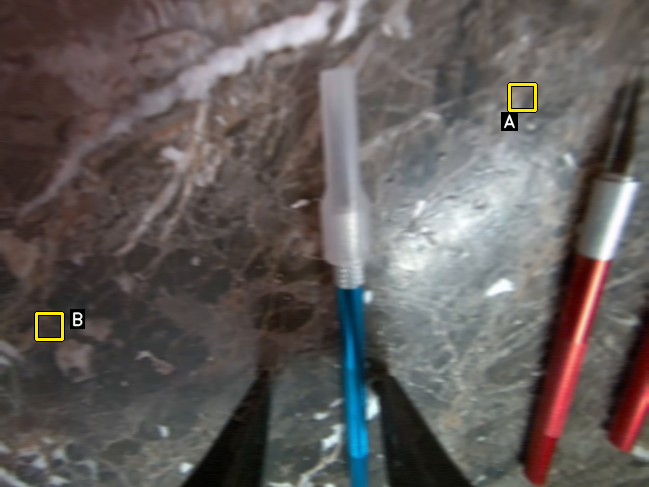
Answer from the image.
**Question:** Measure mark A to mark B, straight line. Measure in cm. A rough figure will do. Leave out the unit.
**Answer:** 15

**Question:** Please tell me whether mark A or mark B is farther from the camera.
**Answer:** mark B

